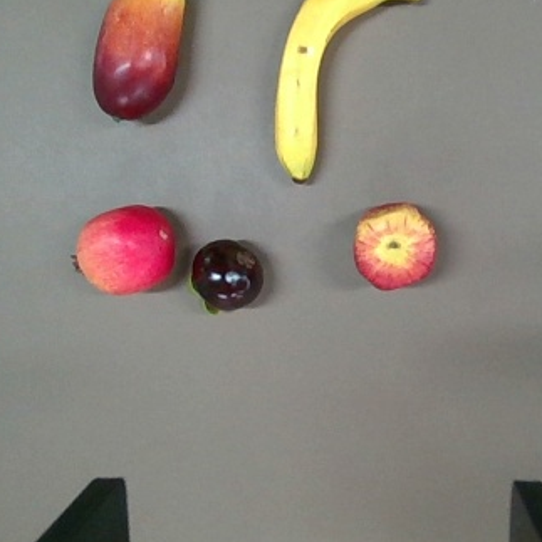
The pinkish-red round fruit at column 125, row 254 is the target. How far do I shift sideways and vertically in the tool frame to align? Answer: left 17.9 cm and up 4.2 cm
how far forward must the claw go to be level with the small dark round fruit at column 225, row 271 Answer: 37.3 cm
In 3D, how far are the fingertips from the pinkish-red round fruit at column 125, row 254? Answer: 40.7 cm
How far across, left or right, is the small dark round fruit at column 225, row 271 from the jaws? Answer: left 10.0 cm
